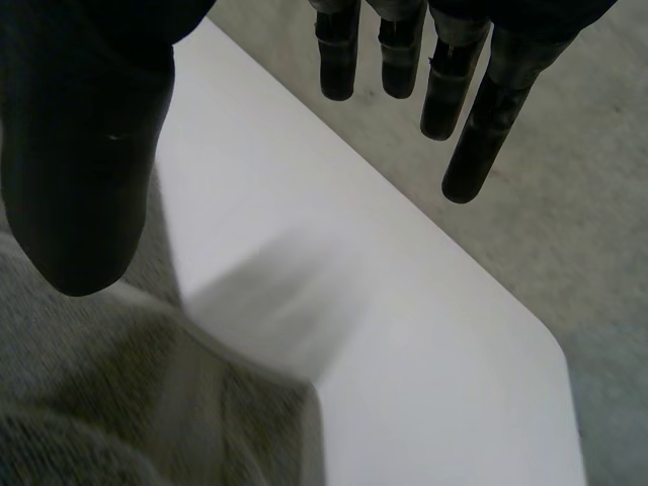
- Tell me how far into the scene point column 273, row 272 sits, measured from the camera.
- Approx. 32 centimeters
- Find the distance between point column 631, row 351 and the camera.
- Approx. 53 centimeters
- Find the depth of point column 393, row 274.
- Approx. 42 centimeters
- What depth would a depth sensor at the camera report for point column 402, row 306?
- Approx. 38 centimeters
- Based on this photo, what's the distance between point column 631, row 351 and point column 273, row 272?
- Approx. 52 centimeters
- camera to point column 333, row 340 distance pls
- Approx. 30 centimeters
